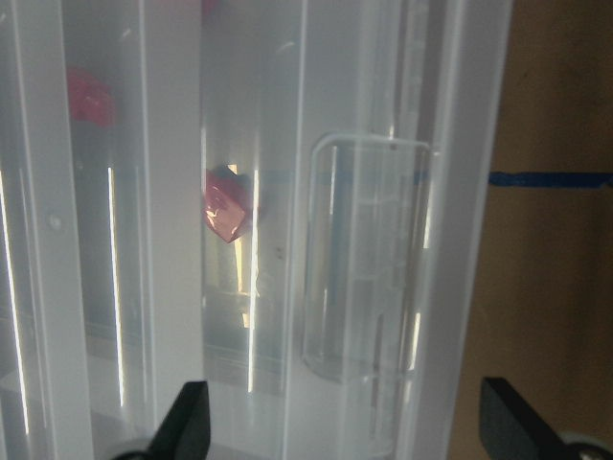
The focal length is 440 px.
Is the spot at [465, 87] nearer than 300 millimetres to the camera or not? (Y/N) Y
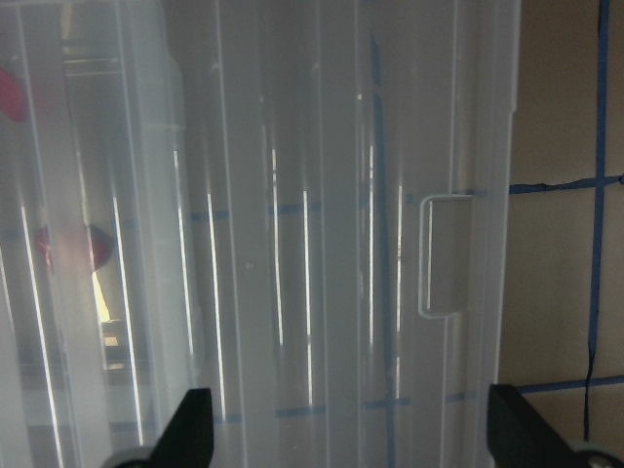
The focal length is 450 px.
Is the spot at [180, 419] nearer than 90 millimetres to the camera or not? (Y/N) N
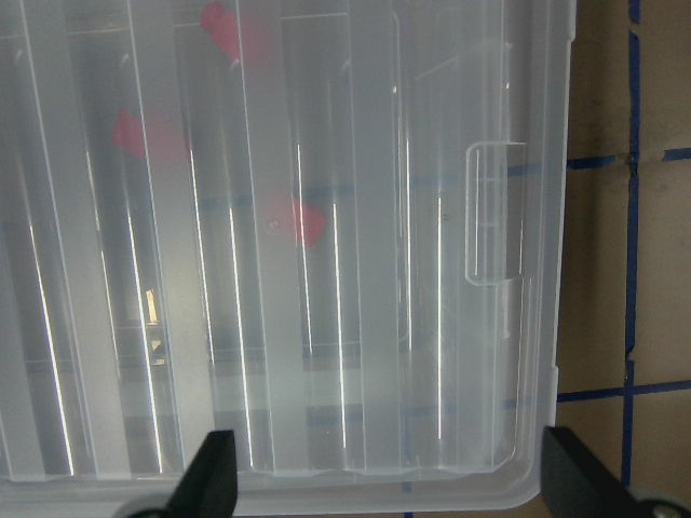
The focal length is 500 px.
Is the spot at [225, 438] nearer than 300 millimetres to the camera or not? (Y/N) Y
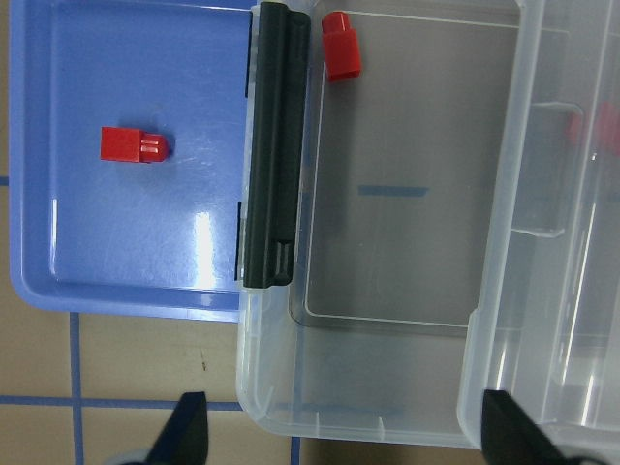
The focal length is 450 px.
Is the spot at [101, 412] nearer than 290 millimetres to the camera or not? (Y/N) N
